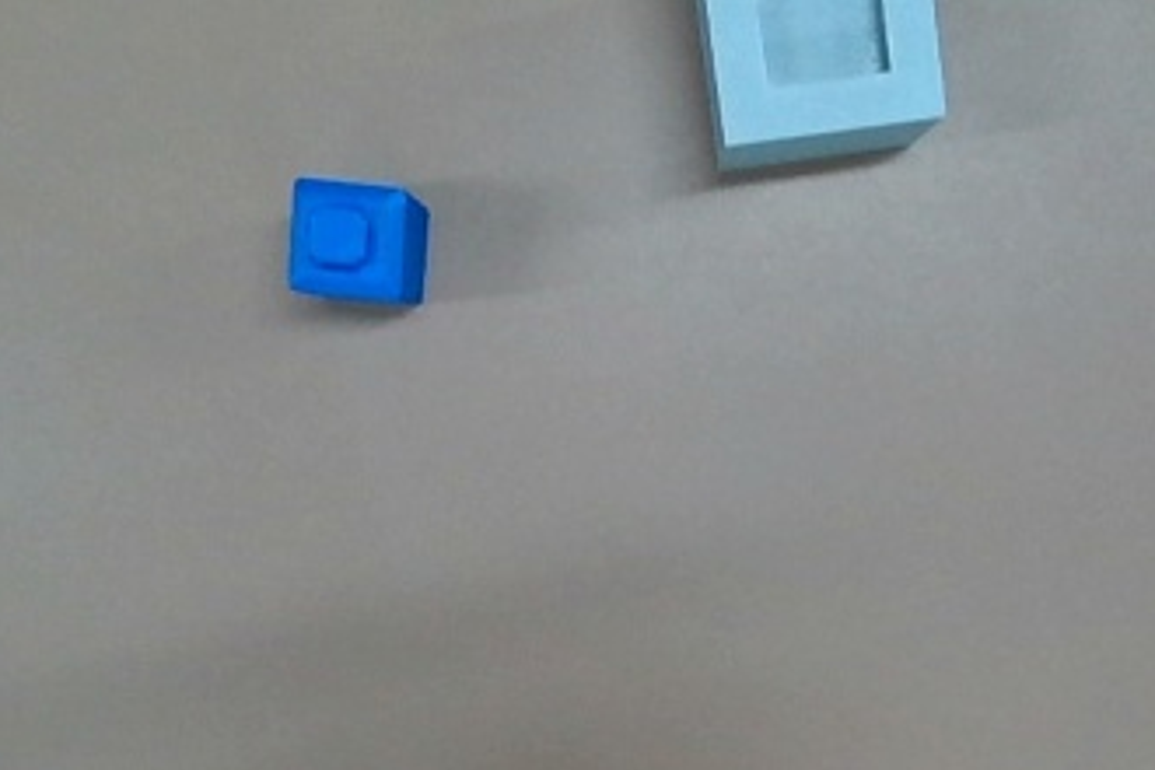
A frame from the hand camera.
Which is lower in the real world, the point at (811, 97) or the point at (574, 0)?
the point at (574, 0)
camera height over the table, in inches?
24.9 inches
